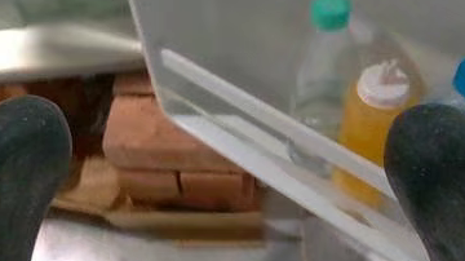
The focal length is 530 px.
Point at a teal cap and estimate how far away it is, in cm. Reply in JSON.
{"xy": [328, 7], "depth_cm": 38.6}
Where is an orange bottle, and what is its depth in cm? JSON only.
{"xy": [377, 100], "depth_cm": 39.1}
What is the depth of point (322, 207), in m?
0.49
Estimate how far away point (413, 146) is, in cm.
9.4
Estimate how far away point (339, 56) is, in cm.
40.5
